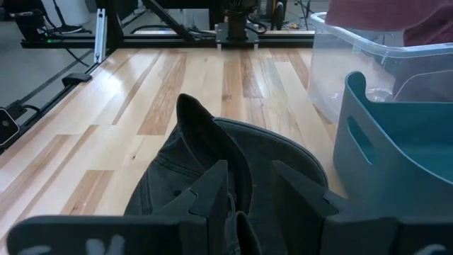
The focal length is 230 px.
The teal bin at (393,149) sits 5.2 in from the gripper's fingertips.
